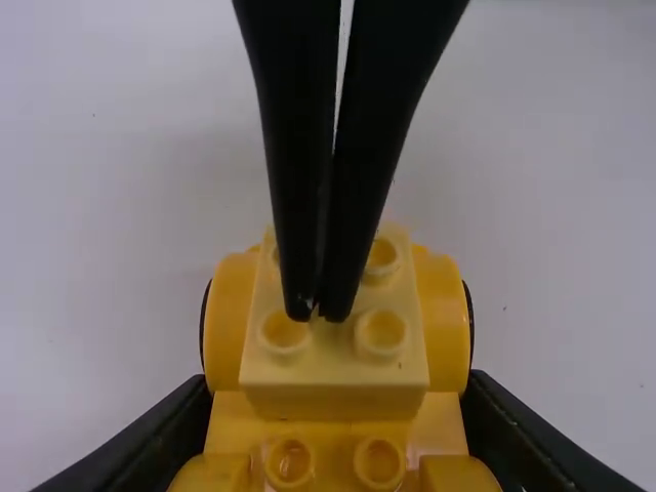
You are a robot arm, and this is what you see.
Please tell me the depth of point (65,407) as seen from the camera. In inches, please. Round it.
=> 4
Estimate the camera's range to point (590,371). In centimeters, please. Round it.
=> 11
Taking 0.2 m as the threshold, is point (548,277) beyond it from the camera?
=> Nope
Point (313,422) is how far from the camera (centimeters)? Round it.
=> 7
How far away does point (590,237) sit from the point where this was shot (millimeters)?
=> 137
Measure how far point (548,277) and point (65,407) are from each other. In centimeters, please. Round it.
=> 14
